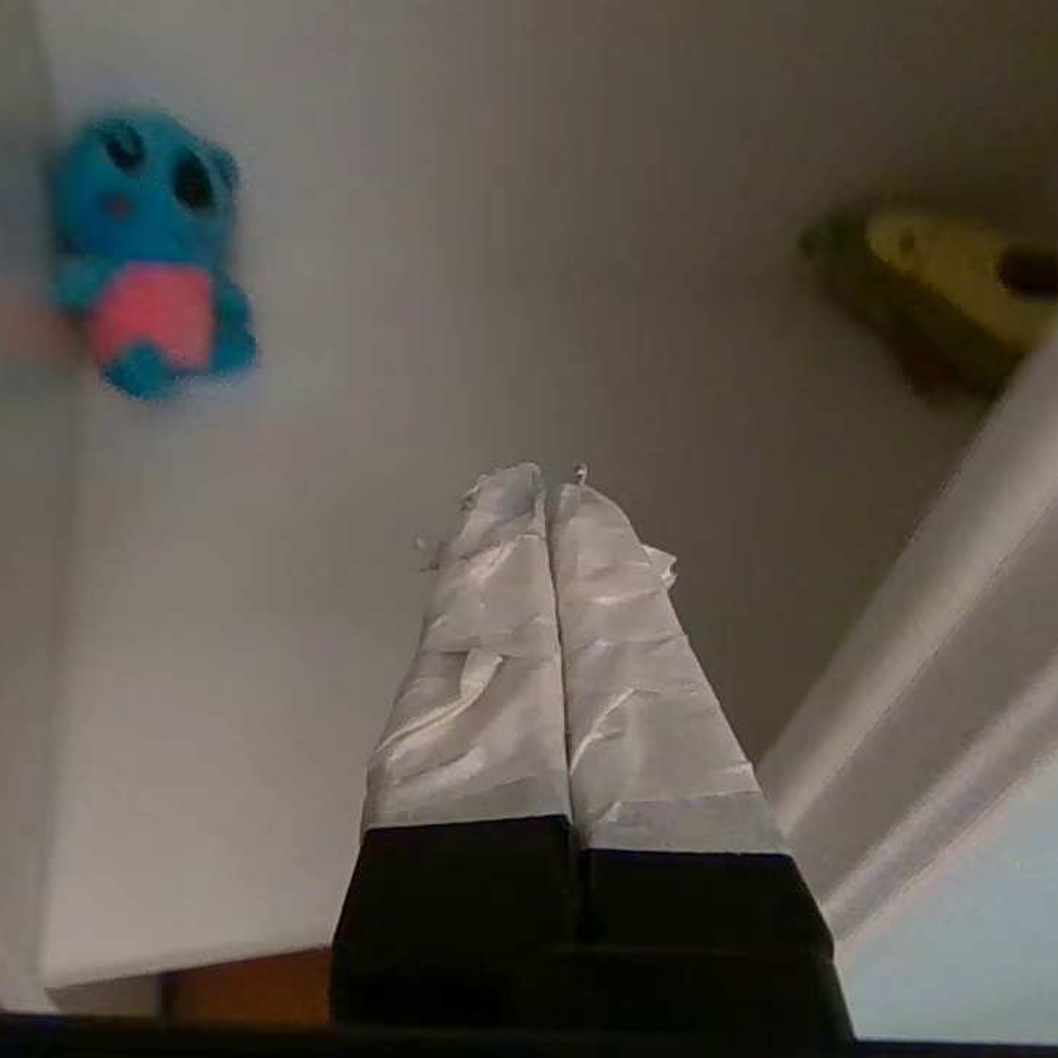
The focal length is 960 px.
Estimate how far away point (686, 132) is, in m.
0.77
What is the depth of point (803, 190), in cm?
81.8
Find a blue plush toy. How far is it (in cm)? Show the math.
Position in the image: (152, 250)
Endpoints: (131, 108), (162, 399)
Size in pixels = √((162 − 131)² + (399 − 108)²) = 293 px
Physical size ≈ 21.1 cm
Distance = focal length × physical size / size in pixels = 960 × 21.1 / 293 = 69.1 cm
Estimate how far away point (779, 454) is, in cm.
71.4
